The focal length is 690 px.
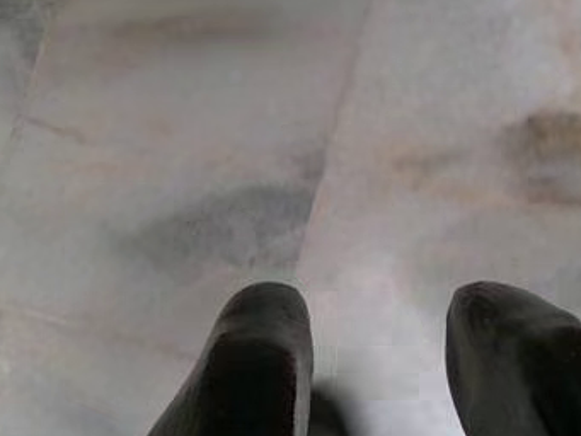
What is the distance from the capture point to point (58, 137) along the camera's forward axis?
723 mm

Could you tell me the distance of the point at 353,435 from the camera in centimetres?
63.6

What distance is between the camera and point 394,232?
0.67 meters

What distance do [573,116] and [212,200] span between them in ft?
1.20

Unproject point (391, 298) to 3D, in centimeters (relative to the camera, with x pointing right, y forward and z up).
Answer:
(9.6, 66.0, -7.8)

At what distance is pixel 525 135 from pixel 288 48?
9.94 inches

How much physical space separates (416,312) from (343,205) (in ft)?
0.41

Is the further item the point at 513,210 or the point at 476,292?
the point at 513,210

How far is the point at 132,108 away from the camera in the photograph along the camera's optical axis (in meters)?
0.72

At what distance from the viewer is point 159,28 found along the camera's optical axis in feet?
2.42

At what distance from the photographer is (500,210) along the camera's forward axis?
0.67 metres

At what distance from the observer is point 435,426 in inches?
24.88

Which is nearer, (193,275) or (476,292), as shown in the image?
(476,292)

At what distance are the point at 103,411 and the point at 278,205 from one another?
0.869ft

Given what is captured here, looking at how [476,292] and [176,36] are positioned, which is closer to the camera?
[476,292]

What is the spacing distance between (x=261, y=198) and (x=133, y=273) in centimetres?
14.8

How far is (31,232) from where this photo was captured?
27.75 inches

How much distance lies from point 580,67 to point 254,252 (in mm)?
370

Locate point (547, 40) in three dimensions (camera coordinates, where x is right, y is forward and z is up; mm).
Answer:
(256, 699, 177)

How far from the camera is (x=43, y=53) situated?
2.442ft

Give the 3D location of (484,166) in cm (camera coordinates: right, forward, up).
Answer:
(19.0, 67.9, 5.0)
